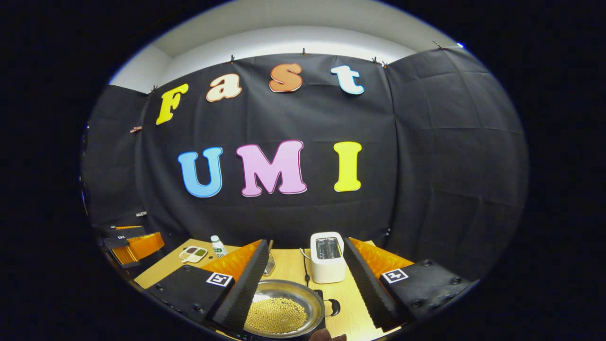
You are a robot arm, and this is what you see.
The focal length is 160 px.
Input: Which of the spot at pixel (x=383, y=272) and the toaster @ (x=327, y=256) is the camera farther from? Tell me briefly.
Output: The toaster @ (x=327, y=256) sits farther back.
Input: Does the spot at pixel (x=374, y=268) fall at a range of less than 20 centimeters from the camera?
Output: Yes
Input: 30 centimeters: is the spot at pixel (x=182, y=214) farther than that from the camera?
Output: Yes
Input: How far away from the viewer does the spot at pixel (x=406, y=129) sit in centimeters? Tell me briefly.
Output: 78.9 centimeters.
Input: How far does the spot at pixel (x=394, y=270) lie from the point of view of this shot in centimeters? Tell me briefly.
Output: It's about 6.5 centimeters away.
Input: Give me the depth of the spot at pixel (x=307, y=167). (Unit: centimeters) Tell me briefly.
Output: Around 83.7 centimeters.
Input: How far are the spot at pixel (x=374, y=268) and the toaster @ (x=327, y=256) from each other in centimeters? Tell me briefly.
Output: roughly 43.7 centimeters
